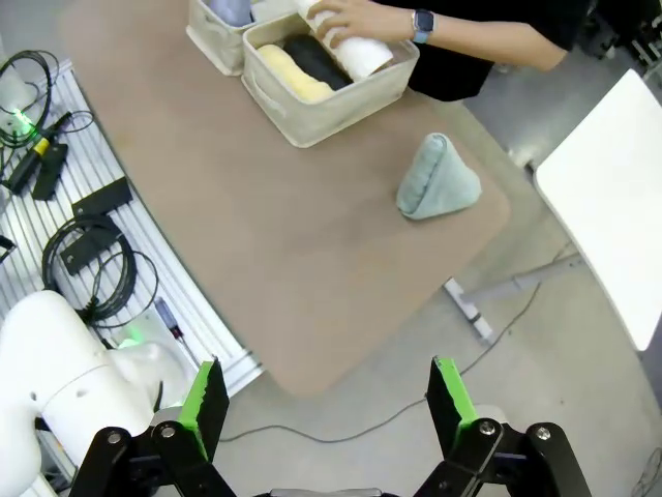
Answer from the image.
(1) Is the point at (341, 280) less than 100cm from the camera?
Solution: Yes
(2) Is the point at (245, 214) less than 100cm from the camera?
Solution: Yes
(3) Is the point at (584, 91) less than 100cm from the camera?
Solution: No
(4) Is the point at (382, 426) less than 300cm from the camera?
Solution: Yes
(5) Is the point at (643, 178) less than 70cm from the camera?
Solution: No
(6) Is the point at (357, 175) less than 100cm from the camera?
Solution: Yes
